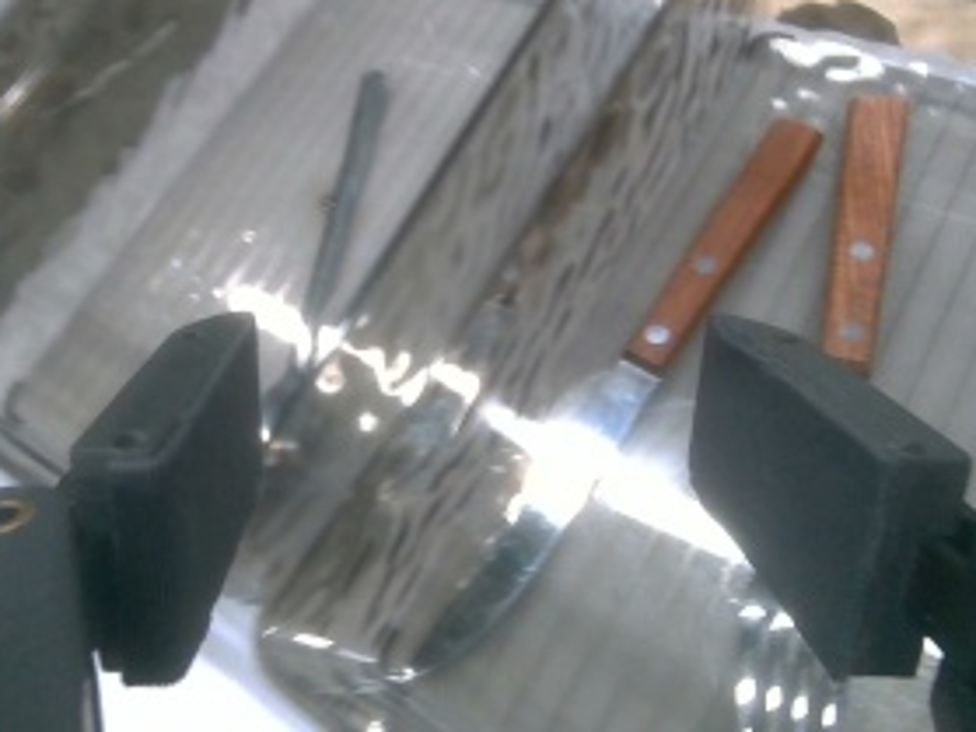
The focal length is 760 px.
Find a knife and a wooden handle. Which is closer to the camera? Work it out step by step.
Knife: pixel (603, 408), depth ≈ 22.4 cm
Wooden handle: pixel (781, 155), depth ≈ 24.6 cm
Comparison: 22.4 < 24.6
Closer: knife
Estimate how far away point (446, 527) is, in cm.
21.8
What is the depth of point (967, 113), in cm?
24.2
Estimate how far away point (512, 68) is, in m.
0.198
